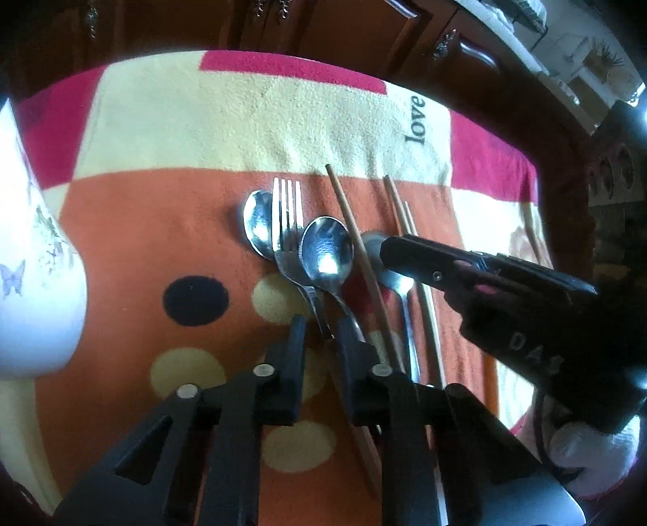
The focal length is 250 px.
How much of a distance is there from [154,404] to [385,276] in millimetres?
152

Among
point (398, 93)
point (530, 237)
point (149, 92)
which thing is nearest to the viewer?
point (149, 92)

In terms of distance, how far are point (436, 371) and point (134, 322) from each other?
0.607 ft

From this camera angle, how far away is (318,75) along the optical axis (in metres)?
0.16

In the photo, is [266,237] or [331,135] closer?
[266,237]

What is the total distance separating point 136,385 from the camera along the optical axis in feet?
0.30

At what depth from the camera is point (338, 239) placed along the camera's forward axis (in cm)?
14.6

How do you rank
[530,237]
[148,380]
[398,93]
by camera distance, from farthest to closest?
[530,237], [398,93], [148,380]

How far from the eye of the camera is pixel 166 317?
11.1 centimetres

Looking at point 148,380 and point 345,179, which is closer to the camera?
point 148,380

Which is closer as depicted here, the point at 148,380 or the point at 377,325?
the point at 148,380

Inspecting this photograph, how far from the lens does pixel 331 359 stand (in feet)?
0.42

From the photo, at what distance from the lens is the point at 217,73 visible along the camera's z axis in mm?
136

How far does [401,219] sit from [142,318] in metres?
0.18

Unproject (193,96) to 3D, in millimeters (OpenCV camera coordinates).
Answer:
(-92, -124, 135)

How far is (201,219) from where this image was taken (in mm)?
137

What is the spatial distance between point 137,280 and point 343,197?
0.464 ft

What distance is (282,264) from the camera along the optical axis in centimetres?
13.7

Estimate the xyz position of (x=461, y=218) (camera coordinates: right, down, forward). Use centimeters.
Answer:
(14.1, -4.6, 21.6)

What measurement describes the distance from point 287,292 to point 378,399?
8.1cm

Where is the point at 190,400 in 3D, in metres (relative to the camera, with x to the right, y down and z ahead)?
(-0.042, 0.044, 0.064)

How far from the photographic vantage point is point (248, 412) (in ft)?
0.20

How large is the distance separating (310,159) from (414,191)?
0.10m
